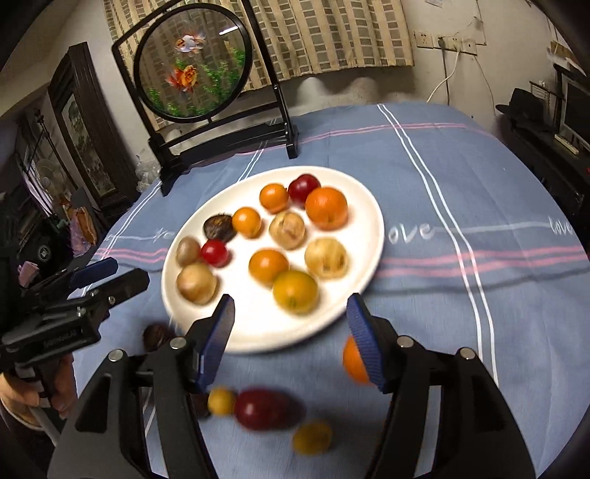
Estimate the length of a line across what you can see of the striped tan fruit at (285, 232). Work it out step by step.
Actual size ~ 3.7 cm
Endpoints: (276, 242), (301, 217)
Size in pixels = sqrt((301 - 276)**2 + (242 - 217)**2) = 35 px
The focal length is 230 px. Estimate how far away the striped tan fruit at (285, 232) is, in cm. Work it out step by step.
Depth = focal length * actual size / size in pixels = 230 * 3.7 / 35 = 24.3 cm
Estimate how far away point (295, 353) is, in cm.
17.1
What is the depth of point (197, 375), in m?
0.062
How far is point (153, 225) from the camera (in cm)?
40.2
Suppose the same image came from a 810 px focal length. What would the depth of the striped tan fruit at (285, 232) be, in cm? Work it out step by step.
Depth = focal length * actual size / size in pixels = 810 * 3.7 / 35 = 85.6 cm
